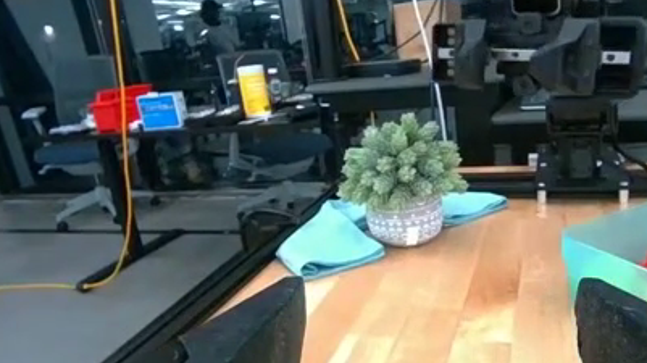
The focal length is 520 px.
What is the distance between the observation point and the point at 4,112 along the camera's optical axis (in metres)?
4.534

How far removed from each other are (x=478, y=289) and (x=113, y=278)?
8.735ft

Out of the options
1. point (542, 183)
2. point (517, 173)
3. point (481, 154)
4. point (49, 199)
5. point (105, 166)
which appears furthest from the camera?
point (49, 199)

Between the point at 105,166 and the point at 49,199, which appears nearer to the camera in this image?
the point at 105,166

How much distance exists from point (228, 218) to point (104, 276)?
894mm

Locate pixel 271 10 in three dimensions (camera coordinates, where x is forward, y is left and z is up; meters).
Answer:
(3.705, 0.337, 1.161)

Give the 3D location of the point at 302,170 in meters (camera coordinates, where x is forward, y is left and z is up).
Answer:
(3.512, 0.127, 0.070)

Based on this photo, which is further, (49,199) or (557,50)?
(49,199)

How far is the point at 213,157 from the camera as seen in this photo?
400.6 cm

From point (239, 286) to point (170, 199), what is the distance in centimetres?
375.0

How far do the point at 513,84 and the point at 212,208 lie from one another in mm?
3447

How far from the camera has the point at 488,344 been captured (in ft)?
1.310

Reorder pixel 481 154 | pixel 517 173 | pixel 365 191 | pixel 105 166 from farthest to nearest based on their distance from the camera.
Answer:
1. pixel 105 166
2. pixel 481 154
3. pixel 517 173
4. pixel 365 191

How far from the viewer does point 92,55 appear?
4.077 m

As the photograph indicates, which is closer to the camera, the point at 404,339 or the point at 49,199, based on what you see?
the point at 404,339

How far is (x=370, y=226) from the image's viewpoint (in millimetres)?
621

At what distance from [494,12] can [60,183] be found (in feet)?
15.093

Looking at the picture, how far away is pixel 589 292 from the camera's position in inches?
3.70

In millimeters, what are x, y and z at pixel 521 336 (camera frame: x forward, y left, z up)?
(401, -161, -126)

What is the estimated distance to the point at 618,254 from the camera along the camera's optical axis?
0.440 m

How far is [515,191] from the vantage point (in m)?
0.719

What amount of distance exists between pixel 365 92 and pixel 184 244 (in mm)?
2272

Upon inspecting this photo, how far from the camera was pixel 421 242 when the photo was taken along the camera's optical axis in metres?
0.611
